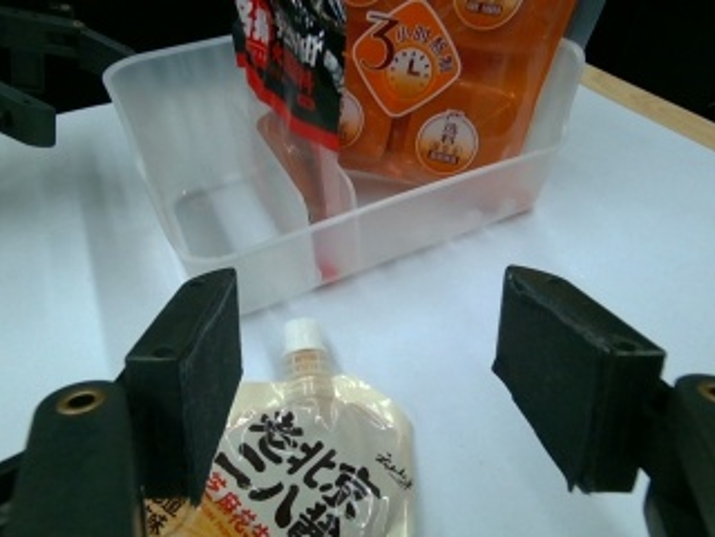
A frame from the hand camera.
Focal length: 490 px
The estimated distance from the white spout at (302, 334) to the surface at (318, 361) is 1.4 cm.
In this image, the depth of the white spout at (302, 334) is roughly 21.4 cm.
The surface at (139, 110) sits 27.3 cm from the camera.
In camera coordinates, the surface at (682, 280) has a depth of 26.9 cm.
